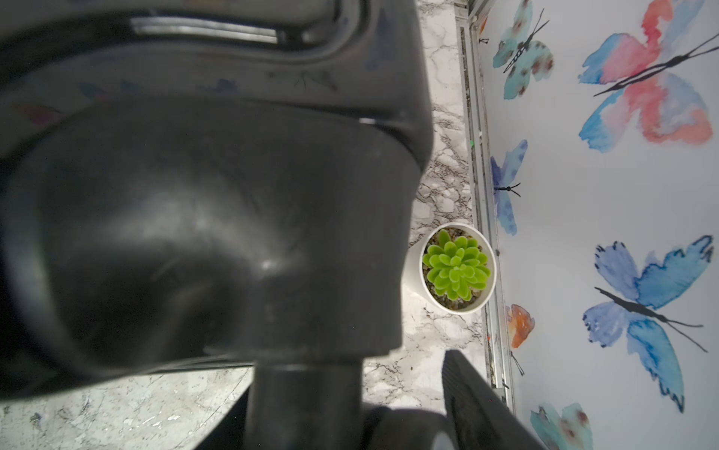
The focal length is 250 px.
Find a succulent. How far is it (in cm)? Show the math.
Position in the image: (458, 274)
Edge pixels: (446, 295), (466, 237)
Apparent size = sqrt((466 - 446)^2 + (295 - 237)^2) = 61 px
True size: about 5.7 cm
Depth = focal length * true size / apparent size = 250 * 5.7 / 61 = 23.4 cm
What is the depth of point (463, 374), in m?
0.082
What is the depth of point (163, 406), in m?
0.264
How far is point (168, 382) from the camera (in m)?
0.269
